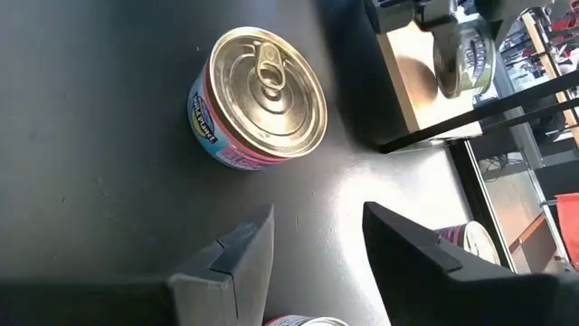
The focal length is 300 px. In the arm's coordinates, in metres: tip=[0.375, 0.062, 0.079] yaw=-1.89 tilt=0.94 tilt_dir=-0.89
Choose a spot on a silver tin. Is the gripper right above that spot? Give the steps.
Silver tin: pixel (256, 103)
Going straight down, the gripper lands at: (224, 241)
Error right in the picture ≈ -0.006 m (measured parallel to the ground, though from here the point appears right of the landing spot)
Error up in the picture ≈ 0.071 m
Picture right, in the arm's axes = (cos(yaw), sin(yaw)) = (cos(-1.89), sin(-1.89)) = (-0.314, -0.949)
Picture up, in the arm's axes = (-sin(yaw), cos(yaw)) = (0.949, -0.314)
Move = error right × picture right + error up × picture up = -0.006 × (-0.314, -0.949) + 0.071 × (0.949, -0.314) = (0.069, -0.017) m
Target = tip + move = (0.375, 0.062) + (0.069, -0.017) = (0.444, 0.045) m
Length of the move = √(0.069² + (-0.017)²) = 0.071 m
Lined up (within 0.02 m)? 0.071 ≥ 0.02, so no
